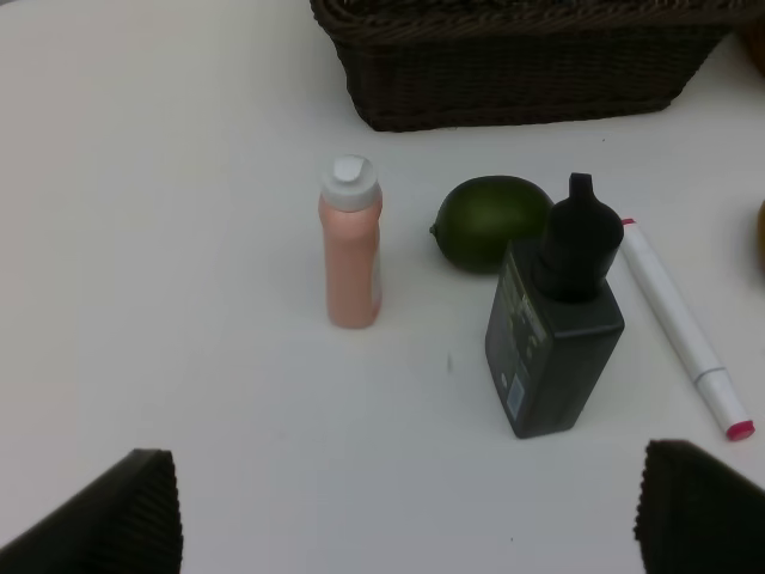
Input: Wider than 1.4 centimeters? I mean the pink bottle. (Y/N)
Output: Y
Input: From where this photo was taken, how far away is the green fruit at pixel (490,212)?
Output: Around 43.2 centimeters
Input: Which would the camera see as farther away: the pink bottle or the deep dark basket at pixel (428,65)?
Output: The deep dark basket
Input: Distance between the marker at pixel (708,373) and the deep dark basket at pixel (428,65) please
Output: Around 25.7 centimeters
